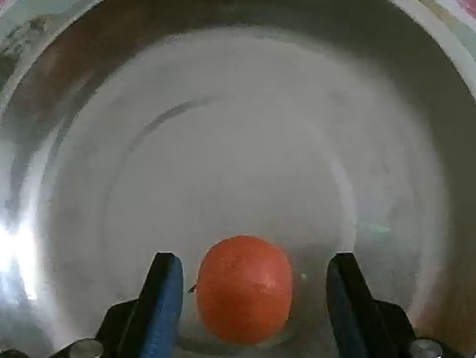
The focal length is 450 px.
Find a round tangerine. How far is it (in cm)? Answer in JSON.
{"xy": [246, 289], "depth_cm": 14.2}
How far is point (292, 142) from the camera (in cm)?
19.2
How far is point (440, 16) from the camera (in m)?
0.19
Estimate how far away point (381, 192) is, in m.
0.18
